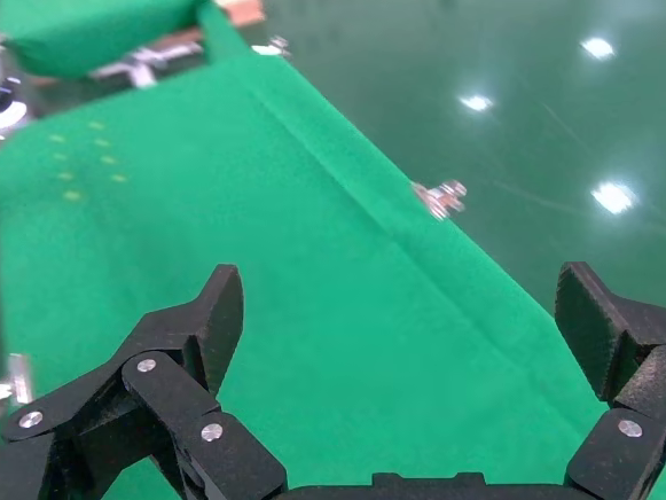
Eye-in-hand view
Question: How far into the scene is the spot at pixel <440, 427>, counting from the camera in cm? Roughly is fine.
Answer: 48 cm

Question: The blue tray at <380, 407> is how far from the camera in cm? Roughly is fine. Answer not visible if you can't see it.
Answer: not visible

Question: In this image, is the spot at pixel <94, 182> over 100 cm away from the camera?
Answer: No

